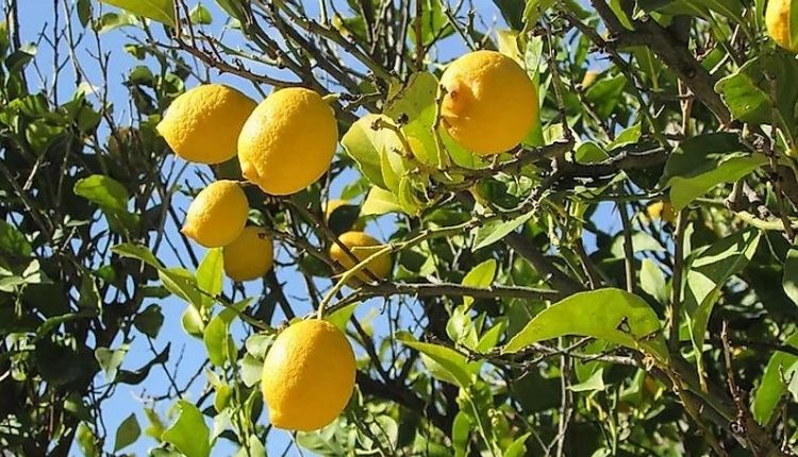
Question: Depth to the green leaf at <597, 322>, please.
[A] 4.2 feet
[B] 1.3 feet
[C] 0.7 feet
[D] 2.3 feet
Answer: A

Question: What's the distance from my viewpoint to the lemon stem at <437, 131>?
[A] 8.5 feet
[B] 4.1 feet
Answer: B

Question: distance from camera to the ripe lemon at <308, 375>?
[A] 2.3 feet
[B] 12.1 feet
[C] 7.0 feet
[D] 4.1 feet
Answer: D

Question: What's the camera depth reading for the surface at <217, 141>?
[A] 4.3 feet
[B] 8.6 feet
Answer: A

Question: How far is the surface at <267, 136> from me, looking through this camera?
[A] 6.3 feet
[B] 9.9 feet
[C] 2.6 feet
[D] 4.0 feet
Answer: D

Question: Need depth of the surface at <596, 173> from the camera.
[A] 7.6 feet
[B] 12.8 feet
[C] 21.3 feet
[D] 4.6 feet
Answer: D

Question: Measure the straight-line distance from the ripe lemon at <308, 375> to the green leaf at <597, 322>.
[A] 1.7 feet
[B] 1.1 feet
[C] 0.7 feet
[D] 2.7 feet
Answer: C

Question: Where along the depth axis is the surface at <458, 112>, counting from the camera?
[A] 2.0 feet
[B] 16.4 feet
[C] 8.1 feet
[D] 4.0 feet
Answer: D

